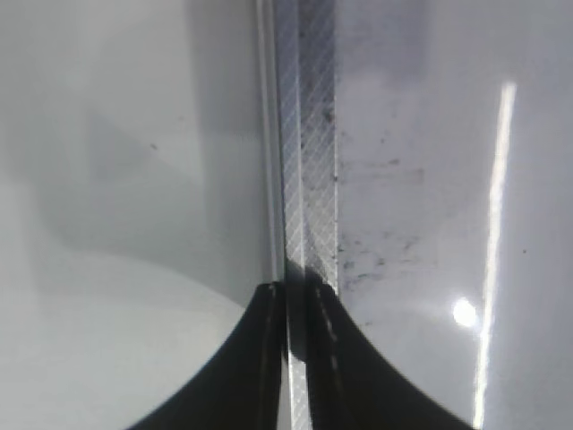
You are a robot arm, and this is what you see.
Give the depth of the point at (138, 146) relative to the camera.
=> 10.0 centimeters
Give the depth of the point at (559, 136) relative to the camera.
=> 12.5 centimeters
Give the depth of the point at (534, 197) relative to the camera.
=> 12.9 centimeters
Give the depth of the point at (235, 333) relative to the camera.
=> 9.0 centimeters
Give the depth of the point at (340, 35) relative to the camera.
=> 10.0 centimeters
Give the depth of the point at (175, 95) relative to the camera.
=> 9.9 centimeters
